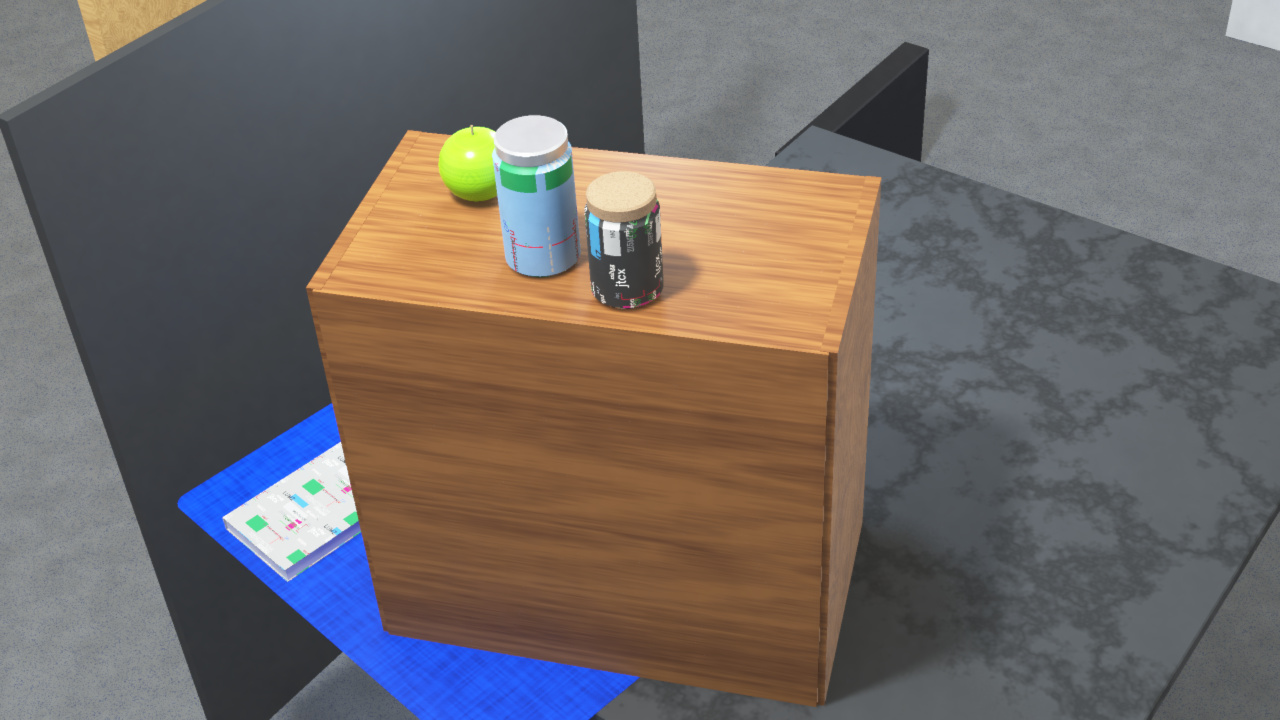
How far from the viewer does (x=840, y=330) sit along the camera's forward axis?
4.911 ft

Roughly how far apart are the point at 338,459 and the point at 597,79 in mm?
946

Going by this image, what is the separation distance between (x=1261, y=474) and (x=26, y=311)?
255.2 cm

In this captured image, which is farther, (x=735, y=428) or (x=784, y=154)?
(x=784, y=154)

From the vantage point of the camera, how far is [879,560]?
1953 millimetres

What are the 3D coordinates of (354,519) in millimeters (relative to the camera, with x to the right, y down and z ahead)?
(-347, 194, 2017)

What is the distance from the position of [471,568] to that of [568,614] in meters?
0.12

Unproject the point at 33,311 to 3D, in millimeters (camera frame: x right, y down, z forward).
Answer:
(-1284, -103, 3517)

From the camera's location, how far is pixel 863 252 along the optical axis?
1592 mm

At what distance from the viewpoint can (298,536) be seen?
6.559 ft

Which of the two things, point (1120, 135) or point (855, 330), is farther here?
point (1120, 135)

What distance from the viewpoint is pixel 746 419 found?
154.7 cm

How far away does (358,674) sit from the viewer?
2.73 meters

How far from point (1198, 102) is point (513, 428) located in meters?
2.79

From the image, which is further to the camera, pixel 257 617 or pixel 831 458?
pixel 257 617

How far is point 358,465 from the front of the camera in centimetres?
172.6

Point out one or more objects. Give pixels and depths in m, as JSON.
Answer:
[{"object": "jar", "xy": [536, 196], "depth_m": 1.512}]

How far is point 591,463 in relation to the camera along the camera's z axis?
1.64m
